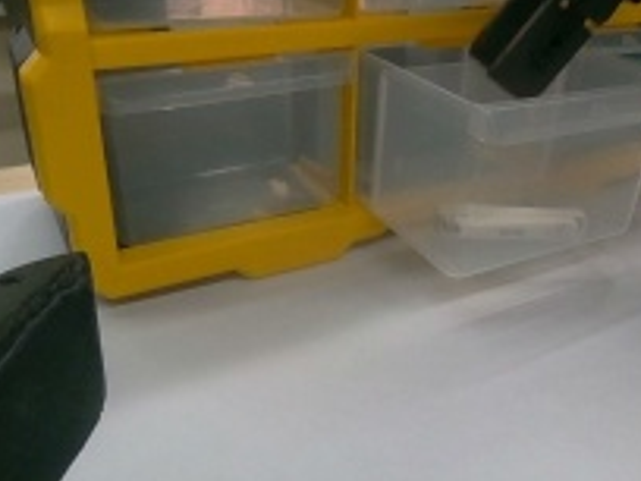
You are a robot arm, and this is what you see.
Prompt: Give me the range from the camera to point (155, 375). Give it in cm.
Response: about 27.5 centimeters

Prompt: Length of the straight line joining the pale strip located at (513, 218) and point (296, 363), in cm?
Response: about 11.3 centimeters

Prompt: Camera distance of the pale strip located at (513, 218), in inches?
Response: about 11.7 inches

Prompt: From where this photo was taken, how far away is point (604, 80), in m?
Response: about 0.335 meters

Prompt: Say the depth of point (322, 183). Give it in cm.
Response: about 35.0 centimeters

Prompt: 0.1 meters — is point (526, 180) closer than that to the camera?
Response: no

